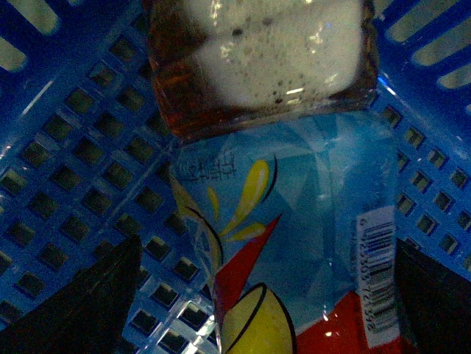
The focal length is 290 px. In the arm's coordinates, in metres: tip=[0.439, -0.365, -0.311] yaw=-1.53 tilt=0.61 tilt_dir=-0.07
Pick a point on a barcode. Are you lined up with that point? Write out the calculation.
Barcode: at (375, 225)
Going straight down, the gripper lands at: (258, 246)
Gap right in the picture ≈ 0.024 m
Gap up in the picture ≈ 0.009 m
Picture right, in the arm's axes = (cos(yaw), sin(yaw)) = (cos(-1.53), sin(-1.53)) = (0.041, -0.999)
Picture up, in the arm's axes = (-sin(yaw), cos(yaw)) = (0.999, 0.041)
Move = gap right × picture right + gap up × picture up = 0.024 × (0.041, -0.999) + 0.009 × (0.999, 0.041) = (0.010, -0.024) m
Target = tip + move = (0.439, -0.365) + (0.010, -0.024) = (0.449, -0.389) m
Distance to move = √(0.010² + (-0.024)²) = 0.026 m
Lined up (within 0.02 m)? 0.026 ≥ 0.02, so no
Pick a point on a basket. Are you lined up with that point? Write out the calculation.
Basket: at (85, 141)
Going straight down, the gripper lands at: (258, 246)
Gap right in the picture ≈ -0.071 m
Gap up in the picture ≈ 0.040 m
Picture right, in the arm's axes = (cos(yaw), sin(yaw)) = (cos(-1.53), sin(-1.53)) = (0.041, -0.999)
Picture up, in the arm's axes = (-sin(yaw), cos(yaw)) = (0.999, 0.041)
Move = gap right × picture right + gap up × picture up = -0.071 × (0.041, -0.999) + 0.040 × (0.999, 0.041) = (0.037, 0.073) m
Target = tip + move = (0.439, -0.365) + (0.037, 0.073) = (0.476, -0.292) m
Distance to move = √(0.037² + 0.073²) = 0.082 m
Lined up (within 0.02 m)? 0.082 ≥ 0.02, so no
